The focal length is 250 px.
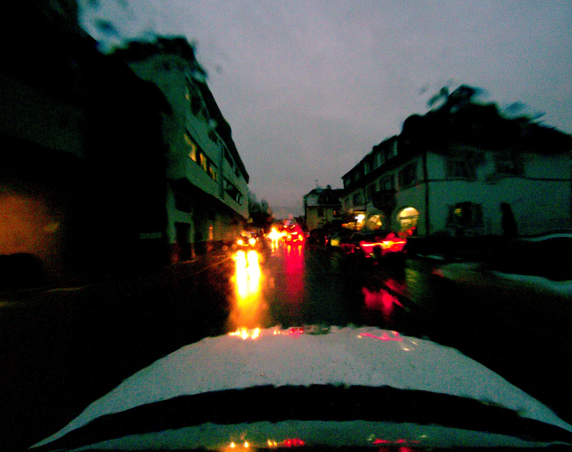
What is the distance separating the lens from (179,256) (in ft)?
49.5

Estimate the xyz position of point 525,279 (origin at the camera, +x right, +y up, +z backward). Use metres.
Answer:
(2.60, -0.58, -2.54)

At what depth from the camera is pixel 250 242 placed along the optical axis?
24170 millimetres

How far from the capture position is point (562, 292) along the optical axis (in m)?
2.14

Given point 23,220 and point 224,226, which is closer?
point 23,220

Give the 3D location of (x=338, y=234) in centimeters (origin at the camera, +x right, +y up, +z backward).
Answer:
(394, -64, -1889)

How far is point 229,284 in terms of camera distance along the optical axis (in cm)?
775

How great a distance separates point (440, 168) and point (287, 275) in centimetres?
1484

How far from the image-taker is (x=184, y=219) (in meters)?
15.3

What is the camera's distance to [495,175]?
17.3m

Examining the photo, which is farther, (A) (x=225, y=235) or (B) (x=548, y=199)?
(A) (x=225, y=235)

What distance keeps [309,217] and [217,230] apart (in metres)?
29.2

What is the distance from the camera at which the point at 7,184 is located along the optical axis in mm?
7995

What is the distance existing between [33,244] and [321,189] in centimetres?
4858

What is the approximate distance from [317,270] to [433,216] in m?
12.0

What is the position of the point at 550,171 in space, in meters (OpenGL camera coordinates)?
(20.07, 4.08, -17.73)

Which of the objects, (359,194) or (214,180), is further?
(359,194)

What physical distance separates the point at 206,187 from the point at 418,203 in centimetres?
1522

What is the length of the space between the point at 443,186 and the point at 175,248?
692 inches

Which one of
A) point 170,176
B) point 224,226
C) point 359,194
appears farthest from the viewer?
point 359,194

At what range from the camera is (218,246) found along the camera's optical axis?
933 inches

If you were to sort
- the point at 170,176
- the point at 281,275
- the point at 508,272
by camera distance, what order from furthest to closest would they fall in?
1. the point at 170,176
2. the point at 281,275
3. the point at 508,272

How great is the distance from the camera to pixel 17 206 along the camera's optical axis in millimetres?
8869
